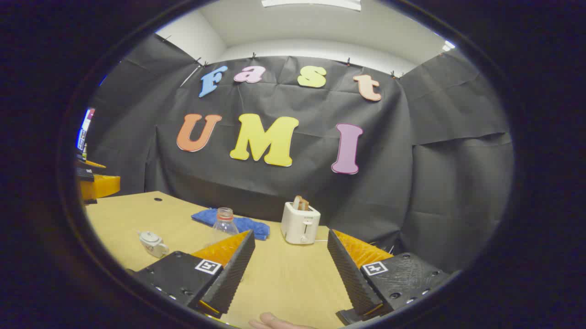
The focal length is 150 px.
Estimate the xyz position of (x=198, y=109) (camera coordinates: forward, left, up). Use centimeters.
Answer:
(89.2, 75.5, 53.0)

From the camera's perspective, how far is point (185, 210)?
612 mm

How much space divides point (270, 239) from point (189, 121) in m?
1.09

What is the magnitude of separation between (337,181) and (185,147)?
1.04 metres

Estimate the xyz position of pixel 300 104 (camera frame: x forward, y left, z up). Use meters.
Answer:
(0.848, -0.040, 0.456)

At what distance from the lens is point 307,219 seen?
0.53 m

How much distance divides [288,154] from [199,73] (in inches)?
58.69

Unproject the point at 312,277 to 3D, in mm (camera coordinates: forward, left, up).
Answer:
(304, -53, -351)

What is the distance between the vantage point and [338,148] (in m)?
0.76

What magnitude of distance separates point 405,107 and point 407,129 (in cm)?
22.4

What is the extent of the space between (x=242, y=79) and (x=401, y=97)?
1245mm

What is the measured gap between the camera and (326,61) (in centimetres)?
92.5

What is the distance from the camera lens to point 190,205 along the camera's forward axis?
70.9 centimetres

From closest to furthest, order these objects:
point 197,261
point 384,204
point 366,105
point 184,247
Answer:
point 197,261 < point 184,247 < point 384,204 < point 366,105

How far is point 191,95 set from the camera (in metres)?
0.94

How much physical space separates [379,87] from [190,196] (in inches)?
63.71

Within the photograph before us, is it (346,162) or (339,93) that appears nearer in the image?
(346,162)

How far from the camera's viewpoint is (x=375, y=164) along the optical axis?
73.2 centimetres

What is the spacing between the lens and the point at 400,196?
641mm

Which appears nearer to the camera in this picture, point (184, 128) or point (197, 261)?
point (197, 261)

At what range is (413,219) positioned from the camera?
518 mm

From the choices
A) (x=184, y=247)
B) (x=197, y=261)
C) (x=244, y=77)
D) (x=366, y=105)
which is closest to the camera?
(x=197, y=261)

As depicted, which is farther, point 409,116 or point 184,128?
point 184,128
